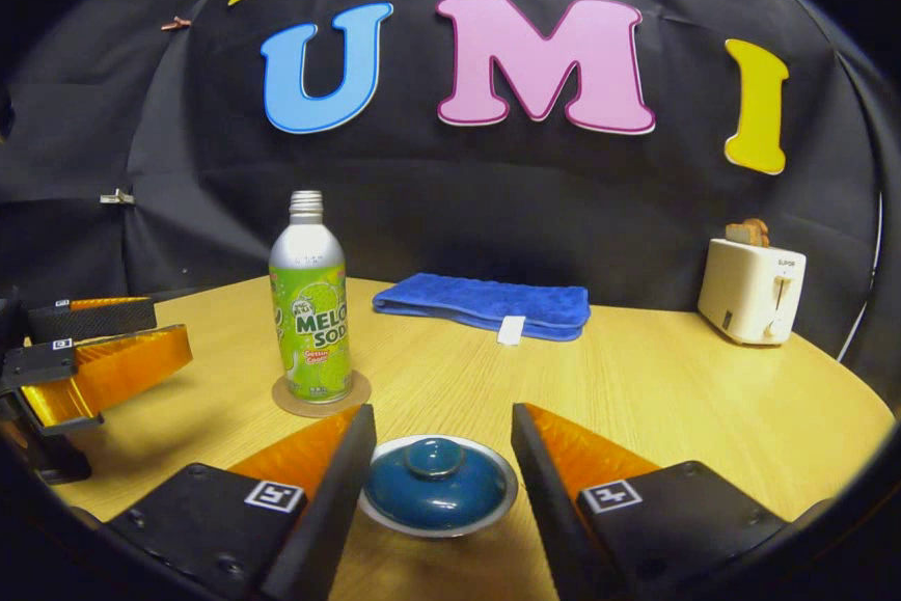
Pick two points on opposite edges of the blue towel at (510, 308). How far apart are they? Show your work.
True size ≈ 37.6 cm
Edge pixels: (375, 296), (588, 315)
Size in pixels = √((588 - 375)² + (315 - 296)²) = 214 px
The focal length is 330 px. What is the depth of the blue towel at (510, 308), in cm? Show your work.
Depth = focal length · true size / size in pixels = 330 · 37.6 / 214 = 58.0 cm
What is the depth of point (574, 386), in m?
0.325
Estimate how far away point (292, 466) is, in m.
0.085
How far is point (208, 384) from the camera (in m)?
0.270
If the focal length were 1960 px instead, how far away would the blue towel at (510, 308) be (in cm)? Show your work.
Depth = focal length · true size / size in pixels = 1960 · 37.6 / 214 = 344.4 cm
